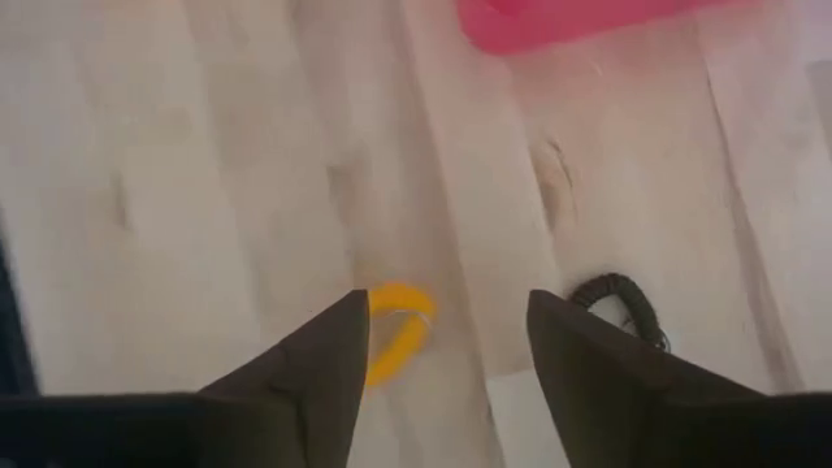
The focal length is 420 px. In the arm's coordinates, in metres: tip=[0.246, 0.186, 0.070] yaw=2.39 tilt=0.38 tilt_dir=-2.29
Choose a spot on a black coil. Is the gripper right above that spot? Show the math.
Black coil: at (624, 306)
Going straight down, the gripper lands at: (437, 280)
Offset right in the image ≈ 0.085 m
Offset up in the image ≈ -0.011 m
Image right, in the arm's axes = (cos(yaw), sin(yaw)) = (cos(2.39), sin(2.39)) = (-0.731, 0.683)
Image up, in the arm's axes = (-sin(yaw), cos(yaw)) = (-0.683, -0.731)
Move = offset right × image right + offset up × image up = 0.085 × (-0.731, 0.683) + (-0.011) × (-0.683, -0.731) = (-0.055, 0.066) m
New position = tip + move = (0.246, 0.186) + (-0.055, 0.066) = (0.191, 0.252) m
Length of the move = √((-0.055)² + 0.066²) = 0.086 m
Lined up (within 0.02 m)? 0.086 ≥ 0.02, so no
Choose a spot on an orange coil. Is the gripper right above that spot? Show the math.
Orange coil: at (395, 330)
Going straight down, the gripper lands at: (437, 280)
Offset right in the image ≈ -0.019 m
Offset up in the image ≈ -0.022 m
Image right, in the arm's axes = (cos(yaw), sin(yaw)) = (cos(2.39), sin(2.39)) = (-0.731, 0.683)
Image up, in the arm's axes = (-sin(yaw), cos(yaw)) = (-0.683, -0.731)
Move = offset right × image right + offset up × image up = -0.019 × (-0.731, 0.683) + (-0.022) × (-0.683, -0.731) = (0.029, 0.003) m
New position = tip + move = (0.246, 0.186) + (0.029, 0.003) = (0.275, 0.189) m
Length of the move = √(0.029² + 0.003²) = 0.029 m
Lined up (within 0.02 m)? 0.029 ≥ 0.02, so no
